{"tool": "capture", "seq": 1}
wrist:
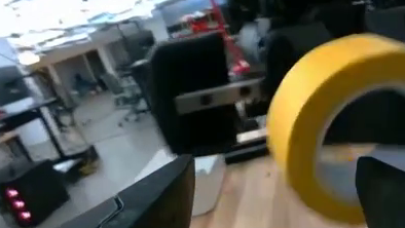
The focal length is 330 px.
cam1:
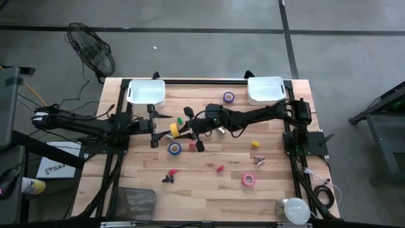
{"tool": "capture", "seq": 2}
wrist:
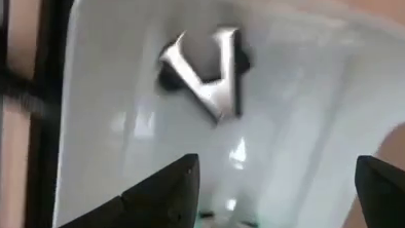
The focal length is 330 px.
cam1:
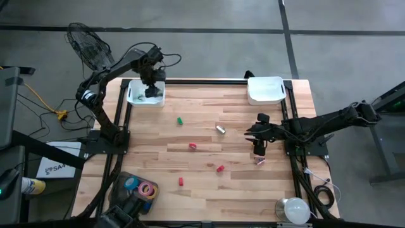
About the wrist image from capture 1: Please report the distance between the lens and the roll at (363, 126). 0.114 m
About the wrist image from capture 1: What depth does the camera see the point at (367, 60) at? 0.089 m
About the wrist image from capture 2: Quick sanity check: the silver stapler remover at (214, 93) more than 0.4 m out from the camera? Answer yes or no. No
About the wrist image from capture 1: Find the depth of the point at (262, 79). 0.165 m
